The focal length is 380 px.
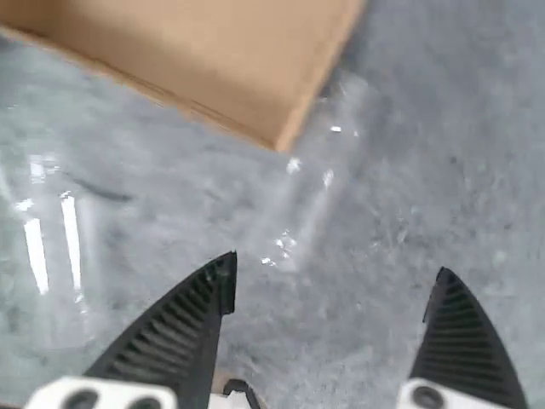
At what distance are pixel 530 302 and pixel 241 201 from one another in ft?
0.681

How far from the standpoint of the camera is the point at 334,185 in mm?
239

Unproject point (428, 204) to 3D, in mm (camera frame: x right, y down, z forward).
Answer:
(94, 0, 244)

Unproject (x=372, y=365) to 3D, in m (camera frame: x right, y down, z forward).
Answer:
(0.064, 0.112, 0.270)

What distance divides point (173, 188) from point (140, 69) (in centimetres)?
7.1

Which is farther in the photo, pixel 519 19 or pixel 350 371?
pixel 350 371

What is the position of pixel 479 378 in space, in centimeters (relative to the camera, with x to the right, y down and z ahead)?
(4.2, 3.6, 8.0)

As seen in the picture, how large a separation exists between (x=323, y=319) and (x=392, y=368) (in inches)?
2.50

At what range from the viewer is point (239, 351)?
0.861ft

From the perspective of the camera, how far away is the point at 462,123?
0.235 metres

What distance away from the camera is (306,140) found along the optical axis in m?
0.233

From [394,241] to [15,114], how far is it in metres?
0.242

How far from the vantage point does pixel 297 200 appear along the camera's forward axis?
0.240 m

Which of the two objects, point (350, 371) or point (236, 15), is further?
point (350, 371)

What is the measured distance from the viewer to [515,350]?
0.889ft

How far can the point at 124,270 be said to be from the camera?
0.247 m

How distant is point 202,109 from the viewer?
0.681 ft

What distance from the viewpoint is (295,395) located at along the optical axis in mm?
273

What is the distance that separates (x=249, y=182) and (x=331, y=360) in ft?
0.451

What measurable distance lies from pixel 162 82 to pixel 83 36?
0.049 metres

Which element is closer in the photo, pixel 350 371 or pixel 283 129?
pixel 283 129
